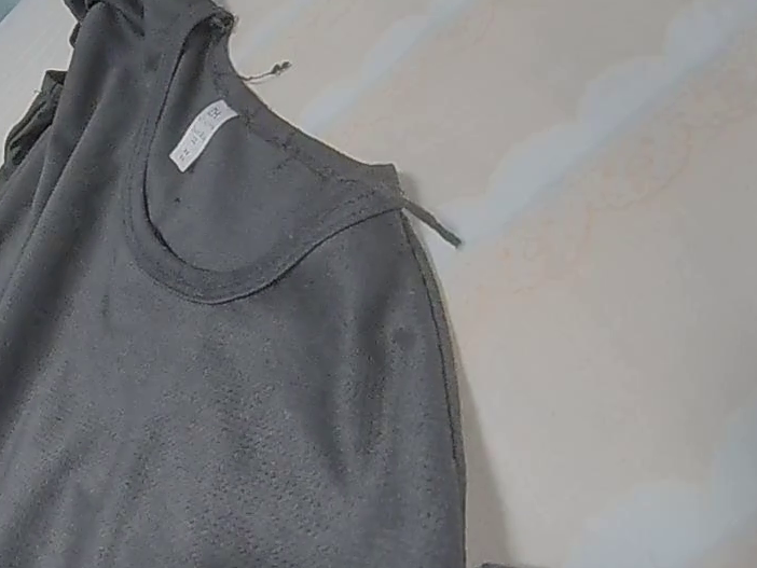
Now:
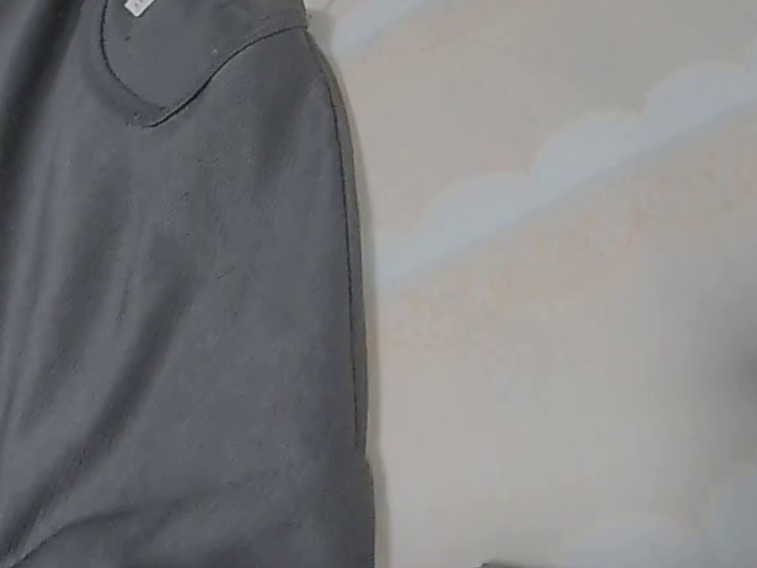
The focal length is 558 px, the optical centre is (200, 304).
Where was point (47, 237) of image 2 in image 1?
[134, 485]
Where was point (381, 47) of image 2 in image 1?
[572, 200]
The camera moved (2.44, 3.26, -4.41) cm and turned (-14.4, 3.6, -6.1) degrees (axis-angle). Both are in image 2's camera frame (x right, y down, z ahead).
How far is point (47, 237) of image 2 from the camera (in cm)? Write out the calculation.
Same point in image 1: (134, 485)
Lens distortion: small
With the camera's turn undone = (134, 485) rotated by (14.4, -3.6, 6.1) degrees = (91, 331)
Disparity in y = 331 - 237 = 94 px
Pixels from centre = 331 - 304 = 27 px
Depth = (focal length * move down - pixels from centre * move ahead) / disparity = (558 * 3.26 - 27 * (-4.41)) / 94 = (1819.08 - (-119.07)) / 94 = 1938.15 / 94 = 20.6 cm
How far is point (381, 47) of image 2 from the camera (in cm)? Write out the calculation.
Same point in image 1: (572, 200)
Lens distortion: too large to triangulate
Estimated depth ≈ 14.5 cm
